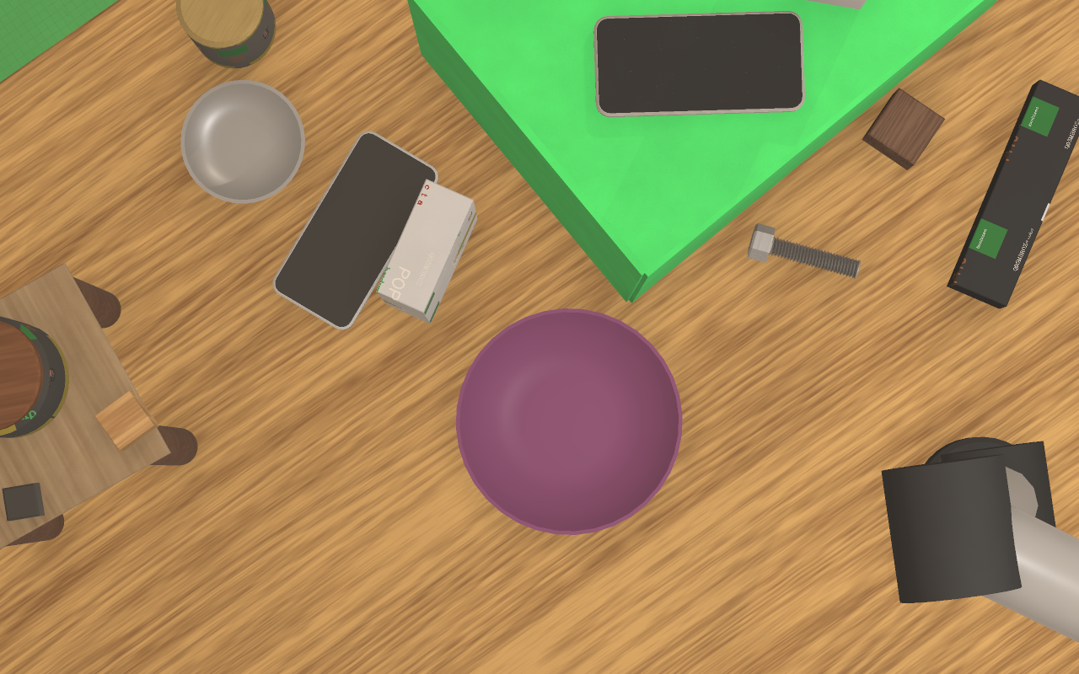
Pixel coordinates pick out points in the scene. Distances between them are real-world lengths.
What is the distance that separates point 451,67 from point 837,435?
17.38 inches

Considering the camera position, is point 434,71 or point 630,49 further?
point 434,71

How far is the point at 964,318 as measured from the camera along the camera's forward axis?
2.308 meters

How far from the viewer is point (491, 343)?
2268 millimetres

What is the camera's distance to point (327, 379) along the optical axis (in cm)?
230.4

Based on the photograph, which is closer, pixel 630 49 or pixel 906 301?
pixel 630 49

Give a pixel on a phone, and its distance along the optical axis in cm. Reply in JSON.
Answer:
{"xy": [699, 64], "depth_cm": 199.0}

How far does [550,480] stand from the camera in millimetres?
2297

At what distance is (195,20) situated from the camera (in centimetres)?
219.4

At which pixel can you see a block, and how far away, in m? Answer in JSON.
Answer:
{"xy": [23, 501], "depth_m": 2.049}

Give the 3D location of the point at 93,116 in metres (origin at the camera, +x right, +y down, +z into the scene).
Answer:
(-0.356, -0.176, 2.313)

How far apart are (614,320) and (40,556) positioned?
493 mm

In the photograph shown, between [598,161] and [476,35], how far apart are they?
12.1cm

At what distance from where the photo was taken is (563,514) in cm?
227.9

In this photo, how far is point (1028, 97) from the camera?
7.554 feet

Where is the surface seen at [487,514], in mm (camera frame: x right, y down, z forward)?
(-41, 141, 2300)

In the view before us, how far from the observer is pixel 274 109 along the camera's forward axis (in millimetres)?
2305

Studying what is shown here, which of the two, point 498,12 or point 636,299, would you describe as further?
point 636,299

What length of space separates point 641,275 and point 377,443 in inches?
15.00
